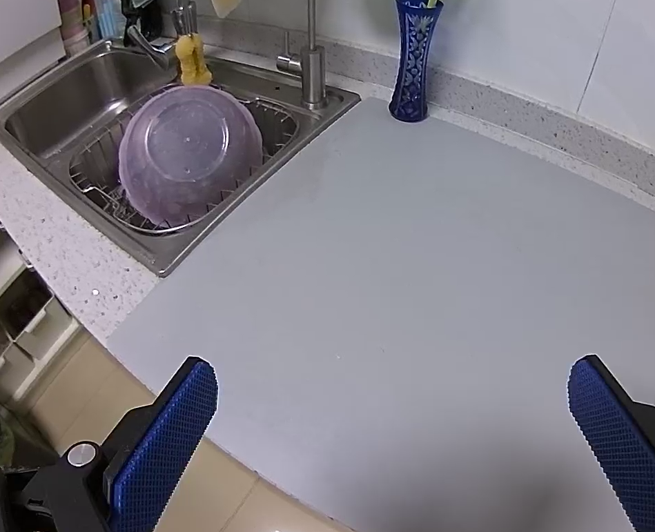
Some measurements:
Measured from the camera, the closer of the blue vase at (x=414, y=61) and the steel sink at (x=45, y=116) is the blue vase.
Judging by eye, the upturned purple bowl at (x=190, y=154) is 49.1 cm from the camera.
Looking through the camera, the yellow sponge at (x=193, y=61) is about 58.1 cm away.
The camera is separated from the grey counter at (x=424, y=274) by 40.6 cm.
